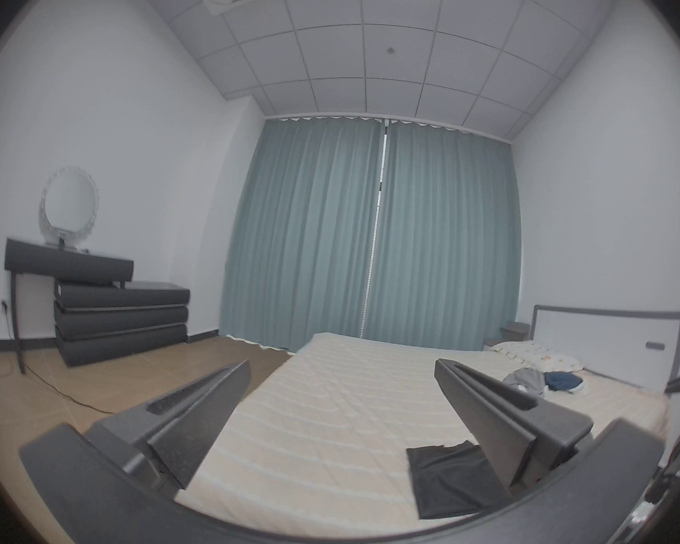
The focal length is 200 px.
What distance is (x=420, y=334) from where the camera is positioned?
72.32 inches

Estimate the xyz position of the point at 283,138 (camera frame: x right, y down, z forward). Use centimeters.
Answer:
(-72.9, -171.2, 222.8)

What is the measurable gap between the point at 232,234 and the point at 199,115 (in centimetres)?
148.4

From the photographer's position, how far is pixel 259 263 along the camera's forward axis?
210.5cm

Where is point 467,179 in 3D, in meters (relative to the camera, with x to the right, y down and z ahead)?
(1.439, -1.026, 1.889)

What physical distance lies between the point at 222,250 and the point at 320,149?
1.63 metres

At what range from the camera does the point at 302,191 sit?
2.11m

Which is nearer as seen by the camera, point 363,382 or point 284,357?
point 363,382

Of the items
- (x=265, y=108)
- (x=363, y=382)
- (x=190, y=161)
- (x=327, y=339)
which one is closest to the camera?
(x=363, y=382)

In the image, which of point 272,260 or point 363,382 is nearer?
point 363,382

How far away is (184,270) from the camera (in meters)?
1.72

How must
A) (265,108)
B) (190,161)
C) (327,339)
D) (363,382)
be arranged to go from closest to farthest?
(363,382), (327,339), (190,161), (265,108)

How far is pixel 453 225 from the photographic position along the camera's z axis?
1874 millimetres

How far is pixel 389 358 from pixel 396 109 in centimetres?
258.6

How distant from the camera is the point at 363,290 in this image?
1.93 meters

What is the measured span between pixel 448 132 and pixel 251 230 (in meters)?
2.67

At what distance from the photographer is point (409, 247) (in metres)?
1.92

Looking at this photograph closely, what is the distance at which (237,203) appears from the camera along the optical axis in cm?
216.4

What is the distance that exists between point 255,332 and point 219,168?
1.82 metres

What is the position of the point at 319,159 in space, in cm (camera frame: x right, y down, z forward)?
(-23.4, -130.5, 212.2)

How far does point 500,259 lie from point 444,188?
97.7 centimetres

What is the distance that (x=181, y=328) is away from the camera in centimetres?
160.7

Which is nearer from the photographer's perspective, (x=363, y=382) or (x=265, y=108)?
(x=363, y=382)
